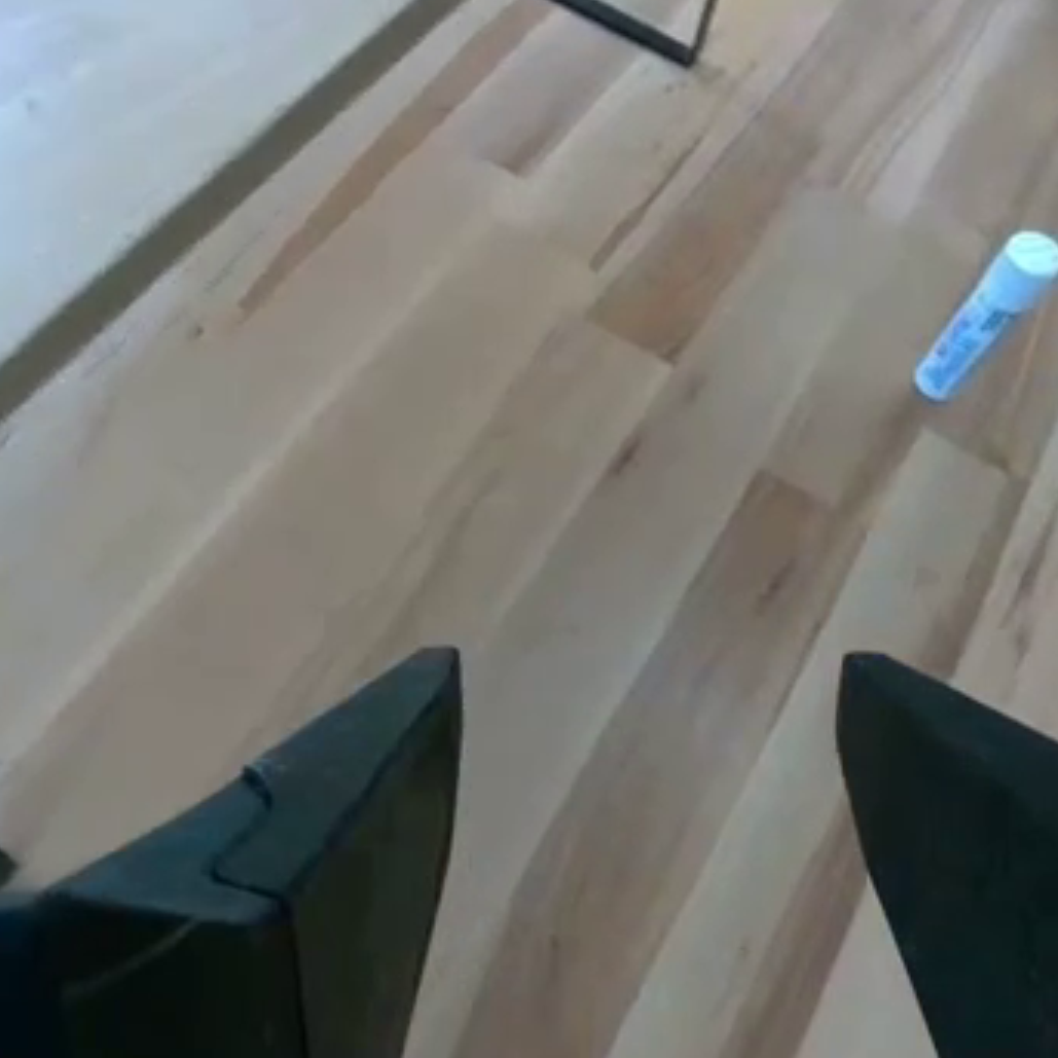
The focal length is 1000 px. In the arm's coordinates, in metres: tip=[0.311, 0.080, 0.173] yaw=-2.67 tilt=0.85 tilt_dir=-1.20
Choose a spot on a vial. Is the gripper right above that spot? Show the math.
Vial: pixel (988, 313)
Going straight down, the gripper lands at: (535, 920)
Error right in the picture: about 0.141 m
Error up in the picture: about 0.184 m
Picture right, in the arm's axes = (cos(yaw), sin(yaw)) = (cos(-2.67), sin(-2.67)) = (-0.891, -0.454)
Picture up, in the arm's axes = (-sin(yaw), cos(yaw)) = (0.454, -0.891)
Move = error right * picture right + error up * picture up = 0.141 * (-0.891, -0.454) + 0.184 * (0.454, -0.891) = (-0.042, -0.228) m
Goal = tip + move = (0.311, 0.080) + (-0.042, -0.228) = (0.269, -0.148) m
Distance to move = sqrt((-0.042)^2 + (-0.228)^2) = 0.232 m
Lined up (within 0.02 m)? 0.232 >= 0.02, so no
